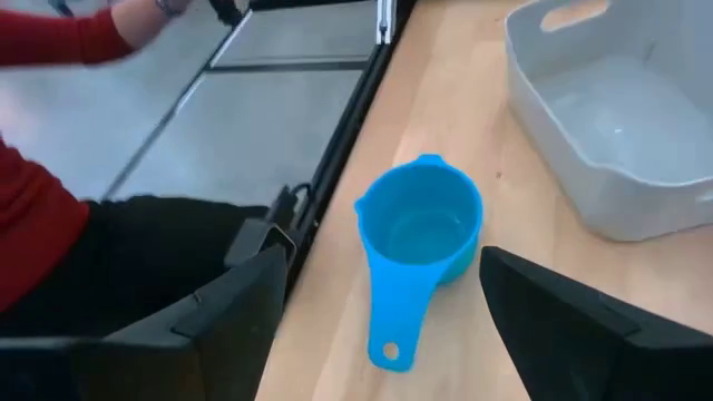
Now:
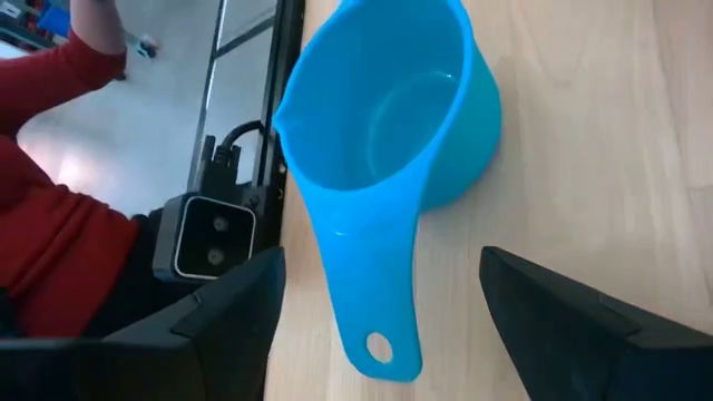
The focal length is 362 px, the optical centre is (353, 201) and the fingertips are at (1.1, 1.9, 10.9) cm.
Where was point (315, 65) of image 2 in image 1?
[388, 184]
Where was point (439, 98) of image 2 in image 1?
[444, 227]
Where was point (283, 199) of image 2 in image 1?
[311, 244]
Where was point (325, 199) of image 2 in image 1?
[384, 263]
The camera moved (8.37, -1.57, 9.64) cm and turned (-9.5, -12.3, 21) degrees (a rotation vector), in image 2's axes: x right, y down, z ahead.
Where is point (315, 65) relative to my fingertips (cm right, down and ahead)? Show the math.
Match in image 1: (388, 184)
Lens distortion: small
With the camera's turn undone = (388, 184) rotated by (9.5, 12.3, -21) degrees = (449, 95)
Shift in x = 449 - 315 = 134 px
Pixels from centre = 449 - 353 = 96 px
Depth = (focal length * move right - pixels from centre * move ahead) / shift = (362 * 8.37 - 96 * 9.64) / 134 = (3029.94 - 925.44) / 134 = 2104.5 / 134 = 15.7 cm
Right of the camera = (x - centre x) * depth / focal length = (315 - 353) * 15.7 / 362 = -1.6 cm
Down from the camera = (y - centre y) * depth / focal length = (65 - 201) * 15.7 / 362 = -5.9 cm
From the fingertips = (right, down, depth) - fingertips = (-1.6, -5.9, 15.7) - (1.1, 1.9, 10.9) = (-2.7, -7.8, 4.8) cm
Would the fingertips close on that exact spot? no
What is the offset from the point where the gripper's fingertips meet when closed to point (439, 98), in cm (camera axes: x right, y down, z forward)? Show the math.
Match in image 1: (444, 227)
Lens distortion: small
With the camera's turn undone = (444, 227) rotated by (9.5, 12.3, -21) degrees = (525, 115)
Shift in x = 525 - 439 = 86 px
Pixels from centre = 525 - 353 = 172 px
Depth = (focal length * move right - pixels from centre * move ahead) / shift = (362 * 8.37 - 172 * 9.64) / 86 = (3029.94 - 1658.08) / 86 = 1371.86 / 86 = 16.0 cm
Right of the camera = (x - centre x) * depth / focal length = (439 - 353) * 16.0 / 362 = 3.8 cm
Down from the camera = (y - centre y) * depth / focal length = (98 - 201) * 16.0 / 362 = -4.6 cm
From the fingertips = (right, down, depth) - fingertips = (3.8, -4.6, 16.0) - (1.1, 1.9, 10.9) = (2.7, -6.5, 5.1) cm
Would the fingertips close on that exact spot? no
